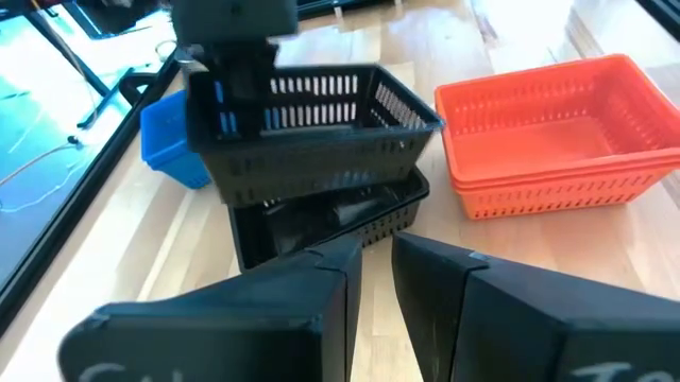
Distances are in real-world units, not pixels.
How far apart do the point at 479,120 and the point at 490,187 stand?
115 millimetres

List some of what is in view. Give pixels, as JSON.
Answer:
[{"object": "black basket", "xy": [318, 117]}]

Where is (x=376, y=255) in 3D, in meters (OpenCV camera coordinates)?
(0.029, 0.054, 0.303)

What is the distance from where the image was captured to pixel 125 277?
35.5 cm

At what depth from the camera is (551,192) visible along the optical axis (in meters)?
0.27

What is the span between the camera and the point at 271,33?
188 millimetres

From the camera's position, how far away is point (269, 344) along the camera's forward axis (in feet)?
0.11

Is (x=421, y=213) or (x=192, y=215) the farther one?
(x=192, y=215)

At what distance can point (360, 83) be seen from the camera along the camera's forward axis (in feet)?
1.11

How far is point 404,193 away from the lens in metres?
0.31

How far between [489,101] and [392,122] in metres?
0.10

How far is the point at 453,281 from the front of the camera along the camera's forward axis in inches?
2.55

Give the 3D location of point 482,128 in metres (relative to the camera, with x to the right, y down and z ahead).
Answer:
(0.146, -0.068, 0.358)

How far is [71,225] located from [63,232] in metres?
0.01

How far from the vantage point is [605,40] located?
44.7cm

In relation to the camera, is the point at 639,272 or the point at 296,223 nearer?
the point at 639,272

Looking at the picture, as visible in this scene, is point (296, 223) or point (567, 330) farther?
point (296, 223)

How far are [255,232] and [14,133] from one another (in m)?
2.65
